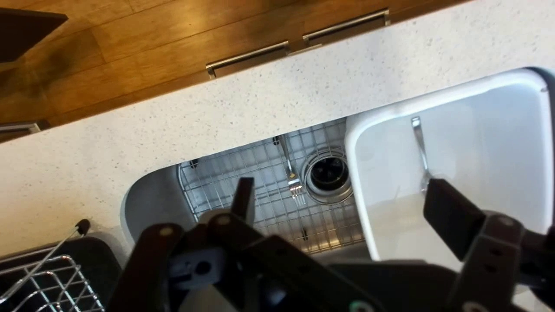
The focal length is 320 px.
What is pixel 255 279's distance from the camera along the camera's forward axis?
0.093 metres

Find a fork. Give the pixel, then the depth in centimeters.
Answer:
[291, 173], 72.9 centimeters

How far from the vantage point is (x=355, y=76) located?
0.423 meters

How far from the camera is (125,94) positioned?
1.329 metres

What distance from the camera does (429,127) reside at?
2.138ft

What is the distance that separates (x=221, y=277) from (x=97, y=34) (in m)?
1.431

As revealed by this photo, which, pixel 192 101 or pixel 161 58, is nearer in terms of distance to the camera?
pixel 192 101

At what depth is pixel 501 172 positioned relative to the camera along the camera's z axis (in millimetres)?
628

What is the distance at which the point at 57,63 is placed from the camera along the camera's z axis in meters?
1.289

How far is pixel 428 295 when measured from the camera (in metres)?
0.084

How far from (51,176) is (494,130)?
0.764 m

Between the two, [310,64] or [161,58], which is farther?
[161,58]

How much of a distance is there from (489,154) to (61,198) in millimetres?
772

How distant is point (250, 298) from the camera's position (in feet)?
0.321

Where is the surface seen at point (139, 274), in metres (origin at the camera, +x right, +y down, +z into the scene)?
(-0.039, 0.033, 0.089)

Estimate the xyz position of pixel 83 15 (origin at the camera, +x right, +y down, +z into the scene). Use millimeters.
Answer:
(-757, -548, 1227)

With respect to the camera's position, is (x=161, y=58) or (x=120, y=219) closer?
(x=120, y=219)

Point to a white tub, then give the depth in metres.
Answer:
(362,195), 0.531 metres

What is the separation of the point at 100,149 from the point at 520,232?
48.7 centimetres
